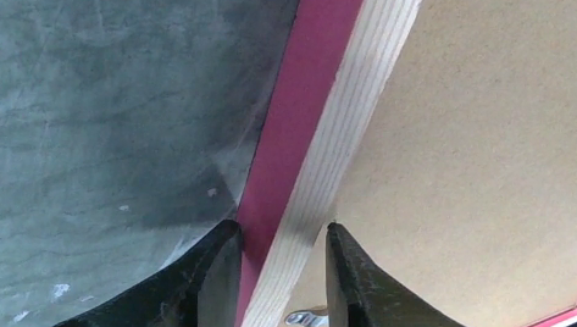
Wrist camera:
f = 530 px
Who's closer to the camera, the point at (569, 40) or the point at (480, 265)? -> the point at (569, 40)
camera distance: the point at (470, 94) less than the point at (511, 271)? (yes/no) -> yes
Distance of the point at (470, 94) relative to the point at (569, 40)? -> 3.5 centimetres
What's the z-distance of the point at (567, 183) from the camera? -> 22.6 centimetres
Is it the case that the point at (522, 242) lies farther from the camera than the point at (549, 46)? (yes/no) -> yes
